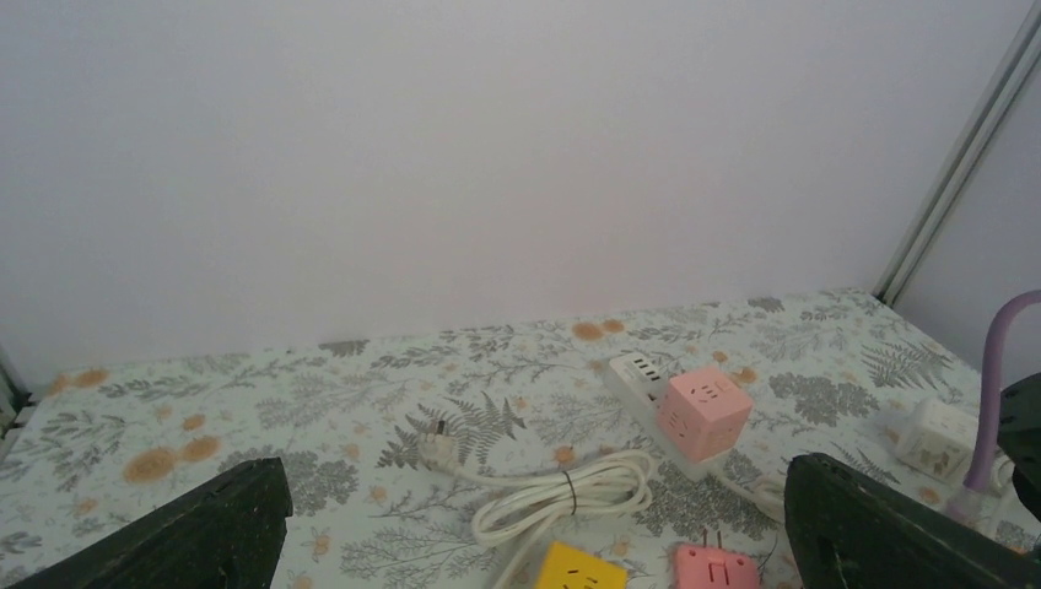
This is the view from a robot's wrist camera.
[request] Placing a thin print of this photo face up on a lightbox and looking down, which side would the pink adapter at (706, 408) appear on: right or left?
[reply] Right
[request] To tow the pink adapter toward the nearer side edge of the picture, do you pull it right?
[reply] Yes
